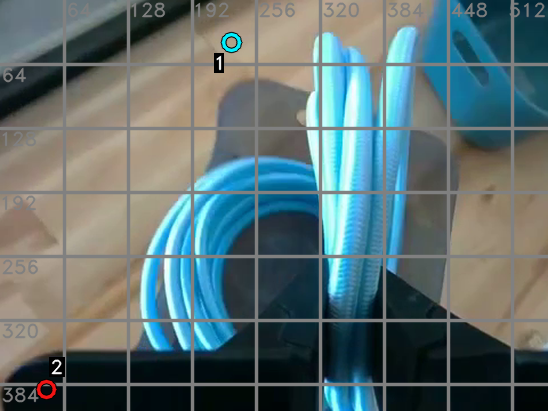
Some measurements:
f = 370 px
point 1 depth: 31.3 centimetres
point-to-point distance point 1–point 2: 31.5 centimetres
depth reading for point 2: 3.9 centimetres
